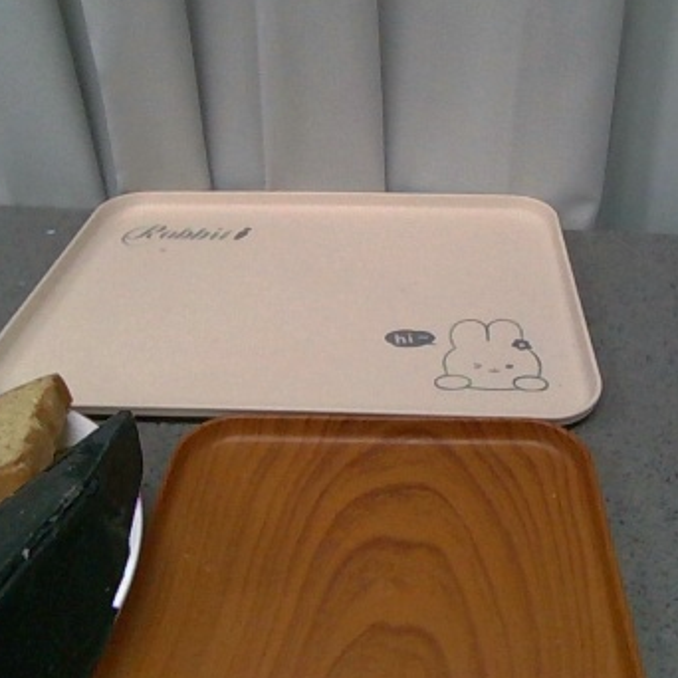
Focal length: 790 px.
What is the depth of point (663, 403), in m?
0.466
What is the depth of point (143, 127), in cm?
63.1
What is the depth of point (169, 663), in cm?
32.9
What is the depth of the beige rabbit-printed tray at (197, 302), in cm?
54.1
